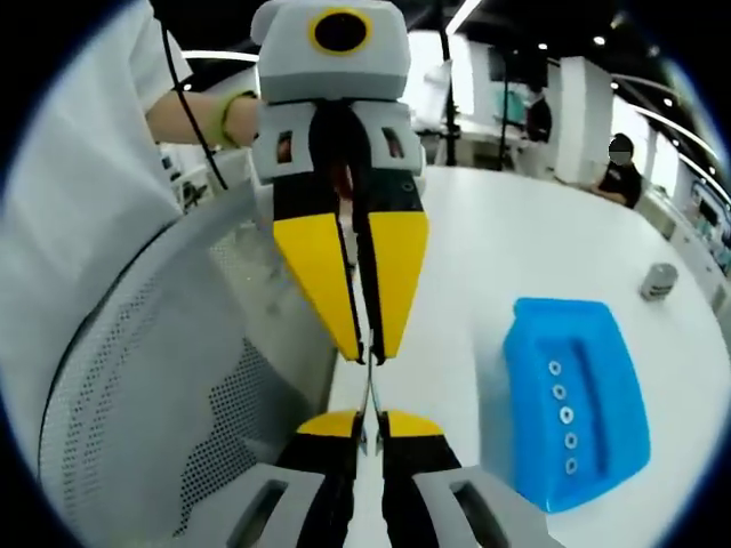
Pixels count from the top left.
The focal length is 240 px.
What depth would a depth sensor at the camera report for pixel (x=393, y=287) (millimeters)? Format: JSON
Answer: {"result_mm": 79}
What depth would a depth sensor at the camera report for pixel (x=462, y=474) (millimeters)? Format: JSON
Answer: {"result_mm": 50}
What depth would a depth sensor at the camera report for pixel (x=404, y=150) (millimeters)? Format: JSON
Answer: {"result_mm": 93}
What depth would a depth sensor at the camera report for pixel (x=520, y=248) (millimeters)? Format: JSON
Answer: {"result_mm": 315}
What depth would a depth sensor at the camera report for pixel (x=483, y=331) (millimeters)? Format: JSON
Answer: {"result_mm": 219}
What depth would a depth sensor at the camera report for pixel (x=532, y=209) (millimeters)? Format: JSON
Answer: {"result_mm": 416}
